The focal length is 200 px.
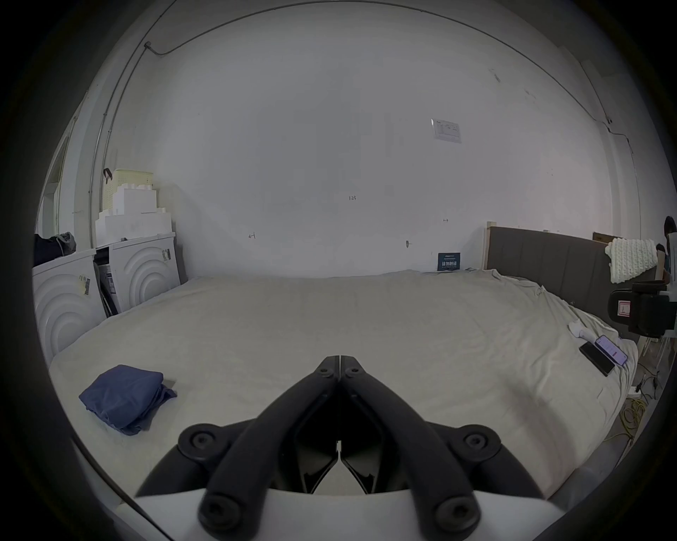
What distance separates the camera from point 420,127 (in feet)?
3.322

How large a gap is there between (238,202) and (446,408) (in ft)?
4.588

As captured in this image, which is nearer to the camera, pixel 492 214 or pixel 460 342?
pixel 460 342

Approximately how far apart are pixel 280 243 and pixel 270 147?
0.632 meters

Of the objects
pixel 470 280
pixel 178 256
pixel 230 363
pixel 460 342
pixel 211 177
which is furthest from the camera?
pixel 178 256

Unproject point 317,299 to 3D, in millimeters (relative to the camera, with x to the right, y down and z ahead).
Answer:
(-88, 115, 790)

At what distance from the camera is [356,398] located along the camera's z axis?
0.239 ft

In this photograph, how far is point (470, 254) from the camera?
120.1 cm

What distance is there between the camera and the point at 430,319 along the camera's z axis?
59.2 cm

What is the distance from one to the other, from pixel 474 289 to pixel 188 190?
1.876 meters

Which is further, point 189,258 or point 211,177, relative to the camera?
point 189,258

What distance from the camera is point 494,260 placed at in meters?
1.025

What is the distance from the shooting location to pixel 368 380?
3.26 inches

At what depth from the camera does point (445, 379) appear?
0.344 m

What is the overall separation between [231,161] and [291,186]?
1.559 feet

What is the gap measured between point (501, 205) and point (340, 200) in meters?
1.194

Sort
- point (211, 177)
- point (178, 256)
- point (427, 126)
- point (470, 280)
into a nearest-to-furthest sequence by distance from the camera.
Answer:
point (470, 280), point (427, 126), point (211, 177), point (178, 256)

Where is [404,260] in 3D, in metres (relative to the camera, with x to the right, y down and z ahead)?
(0.416, -0.066, 1.219)

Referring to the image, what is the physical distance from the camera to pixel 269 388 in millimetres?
341

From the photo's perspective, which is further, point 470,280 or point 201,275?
point 201,275

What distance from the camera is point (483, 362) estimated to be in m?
0.360

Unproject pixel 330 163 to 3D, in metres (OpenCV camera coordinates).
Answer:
(-0.051, -0.646, 1.088)

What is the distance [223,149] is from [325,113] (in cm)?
72.5
